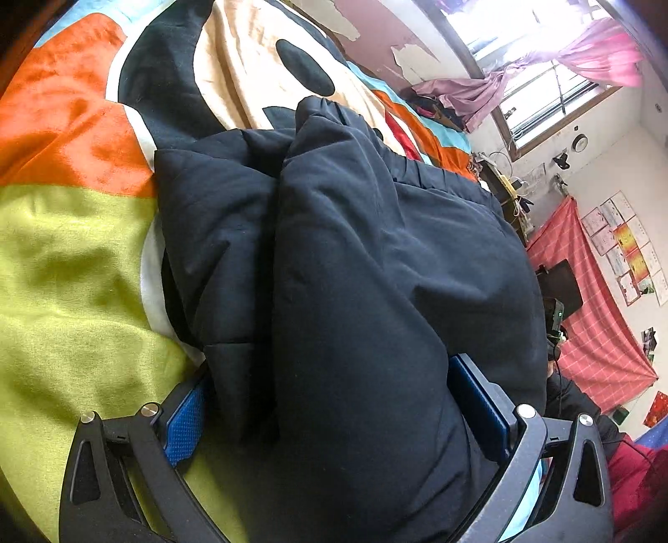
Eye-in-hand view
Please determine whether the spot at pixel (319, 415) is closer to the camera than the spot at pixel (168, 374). Yes.
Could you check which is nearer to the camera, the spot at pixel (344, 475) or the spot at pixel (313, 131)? The spot at pixel (344, 475).
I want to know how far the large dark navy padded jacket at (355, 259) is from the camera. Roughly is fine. 8 cm.
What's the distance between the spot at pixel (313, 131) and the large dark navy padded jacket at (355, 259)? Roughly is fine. 8 cm.
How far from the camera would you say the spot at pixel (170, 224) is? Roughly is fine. 10 cm.
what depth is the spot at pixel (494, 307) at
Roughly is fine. 12 cm.
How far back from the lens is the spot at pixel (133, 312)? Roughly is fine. 9 cm.
